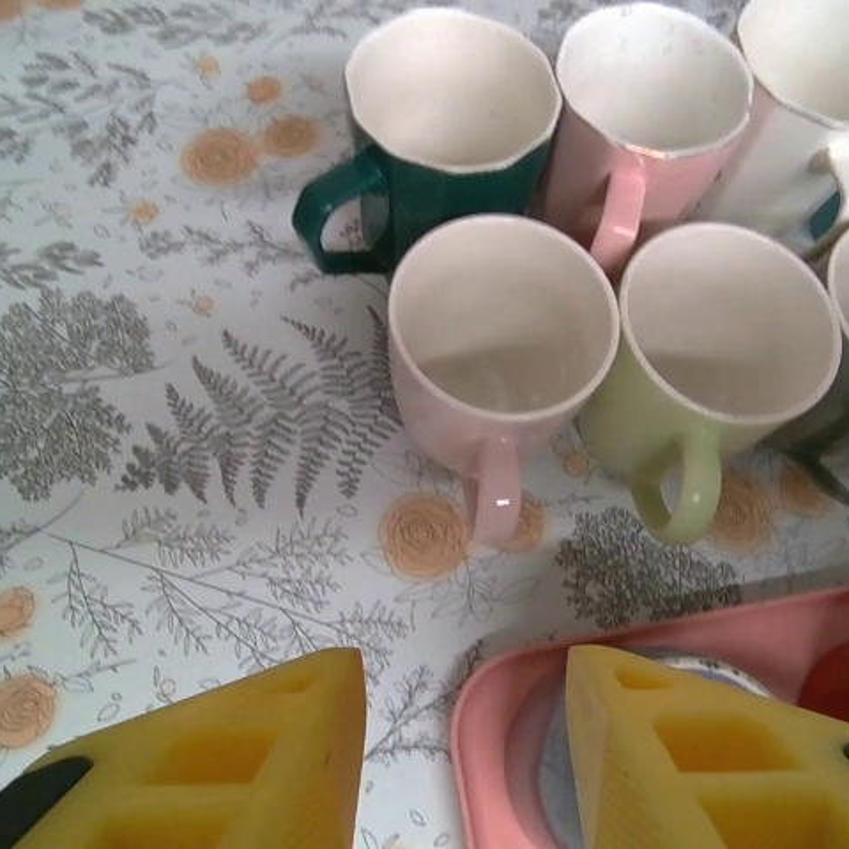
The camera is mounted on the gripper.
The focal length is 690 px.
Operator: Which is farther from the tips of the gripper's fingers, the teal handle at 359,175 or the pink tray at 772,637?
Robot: the pink tray
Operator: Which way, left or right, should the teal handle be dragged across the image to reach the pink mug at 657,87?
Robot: right
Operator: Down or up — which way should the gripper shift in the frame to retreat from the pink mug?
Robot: down
